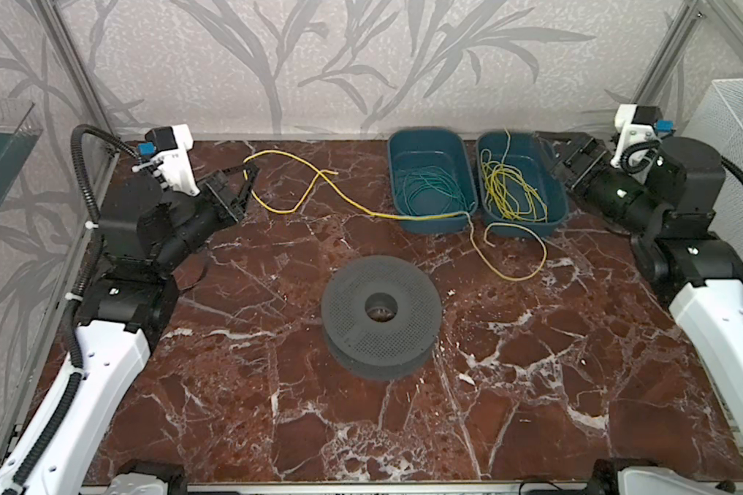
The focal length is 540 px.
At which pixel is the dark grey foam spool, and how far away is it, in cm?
(391, 328), 87.3 cm
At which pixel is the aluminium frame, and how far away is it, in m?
(93, 97), 1.157 m
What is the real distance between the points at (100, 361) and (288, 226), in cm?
60.6
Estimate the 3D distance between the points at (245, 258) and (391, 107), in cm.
47.4
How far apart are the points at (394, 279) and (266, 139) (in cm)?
51.0
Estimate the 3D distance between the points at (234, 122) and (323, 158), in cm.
23.1
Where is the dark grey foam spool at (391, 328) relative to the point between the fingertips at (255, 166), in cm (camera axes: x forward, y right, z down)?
14.4, 19.7, 25.8
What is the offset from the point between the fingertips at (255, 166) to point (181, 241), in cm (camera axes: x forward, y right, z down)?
-11.1, -6.7, 9.0
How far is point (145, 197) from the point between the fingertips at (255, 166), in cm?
19.8
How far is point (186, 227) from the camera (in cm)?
62.3
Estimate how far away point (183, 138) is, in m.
0.66
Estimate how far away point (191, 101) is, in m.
1.21
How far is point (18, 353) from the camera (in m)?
0.94
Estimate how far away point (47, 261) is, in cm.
103.7
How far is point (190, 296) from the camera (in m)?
0.99
